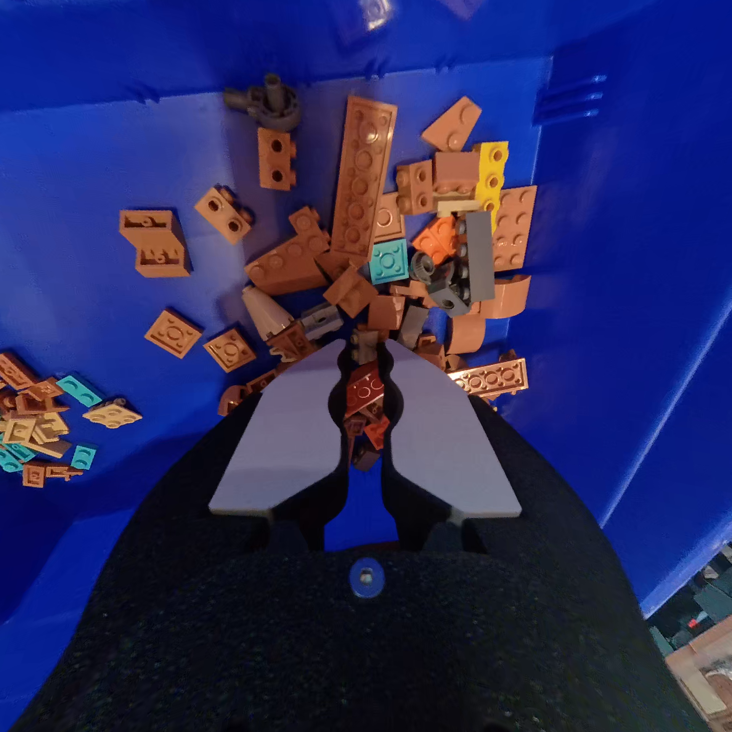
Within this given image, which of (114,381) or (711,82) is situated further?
(114,381)

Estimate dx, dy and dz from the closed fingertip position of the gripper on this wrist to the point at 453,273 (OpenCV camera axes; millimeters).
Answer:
(35, -27, -21)

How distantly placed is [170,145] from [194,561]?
120mm

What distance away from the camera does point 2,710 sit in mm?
125

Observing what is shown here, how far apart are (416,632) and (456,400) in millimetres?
60

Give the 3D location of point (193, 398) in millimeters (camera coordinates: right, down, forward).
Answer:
(-85, 16, 151)

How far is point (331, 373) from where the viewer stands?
4.08 inches

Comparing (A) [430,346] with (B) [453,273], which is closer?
(B) [453,273]

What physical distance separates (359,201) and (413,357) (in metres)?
0.06

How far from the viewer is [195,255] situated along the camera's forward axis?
0.385 ft

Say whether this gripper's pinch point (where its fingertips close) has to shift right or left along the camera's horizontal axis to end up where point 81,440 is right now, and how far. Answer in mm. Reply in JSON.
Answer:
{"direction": "left", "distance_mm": 142}

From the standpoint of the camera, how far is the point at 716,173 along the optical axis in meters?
0.07

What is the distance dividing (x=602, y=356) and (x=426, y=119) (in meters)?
0.10

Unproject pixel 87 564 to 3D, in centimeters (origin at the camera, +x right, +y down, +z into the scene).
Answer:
(-14.9, 10.6, 16.4)

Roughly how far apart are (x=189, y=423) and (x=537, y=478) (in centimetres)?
15.8

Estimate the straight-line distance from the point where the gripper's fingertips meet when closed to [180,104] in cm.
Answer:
10.4

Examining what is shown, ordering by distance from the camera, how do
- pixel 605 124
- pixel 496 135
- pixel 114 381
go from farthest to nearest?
pixel 114 381 → pixel 496 135 → pixel 605 124

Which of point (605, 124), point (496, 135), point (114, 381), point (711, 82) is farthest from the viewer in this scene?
point (114, 381)

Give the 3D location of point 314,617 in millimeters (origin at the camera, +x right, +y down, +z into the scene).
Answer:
(-8, 37, 45)

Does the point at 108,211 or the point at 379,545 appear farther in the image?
the point at 379,545

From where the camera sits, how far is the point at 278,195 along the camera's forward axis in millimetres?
111

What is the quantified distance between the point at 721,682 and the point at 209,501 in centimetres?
263.6

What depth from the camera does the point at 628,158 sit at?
0.09 meters

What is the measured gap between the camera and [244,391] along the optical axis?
14.4 centimetres

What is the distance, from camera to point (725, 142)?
6.8cm

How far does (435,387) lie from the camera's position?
9.8 centimetres

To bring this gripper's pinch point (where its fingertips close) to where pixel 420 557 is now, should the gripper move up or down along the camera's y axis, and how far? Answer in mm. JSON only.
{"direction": "down", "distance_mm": 42}
